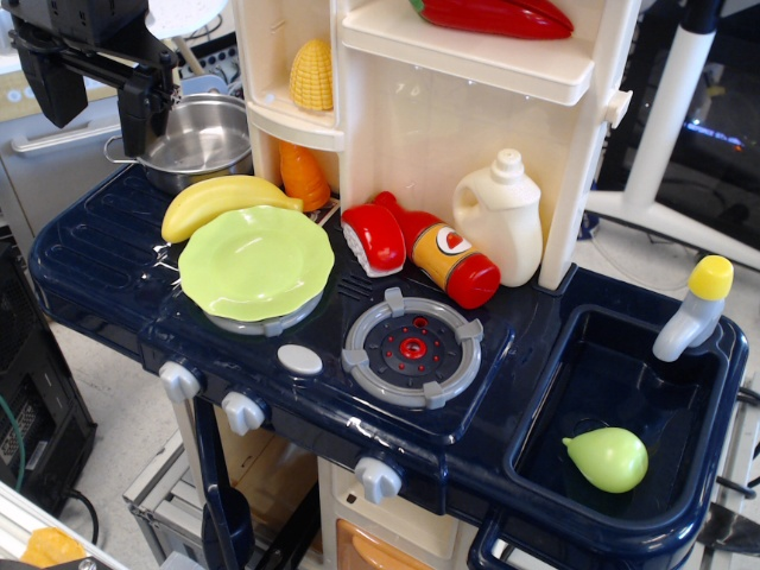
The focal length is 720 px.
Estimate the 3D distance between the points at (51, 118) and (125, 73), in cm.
6.4
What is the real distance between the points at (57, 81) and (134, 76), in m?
0.061
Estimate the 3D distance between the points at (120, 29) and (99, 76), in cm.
2.9
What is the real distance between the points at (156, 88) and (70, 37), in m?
0.047
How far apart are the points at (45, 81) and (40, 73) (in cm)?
0.7
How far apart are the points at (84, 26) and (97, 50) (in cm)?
1.3
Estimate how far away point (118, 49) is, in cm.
36.5
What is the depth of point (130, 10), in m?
0.376
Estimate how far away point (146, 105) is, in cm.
38.0
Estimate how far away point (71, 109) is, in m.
0.425
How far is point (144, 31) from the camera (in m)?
0.377
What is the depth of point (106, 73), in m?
0.382
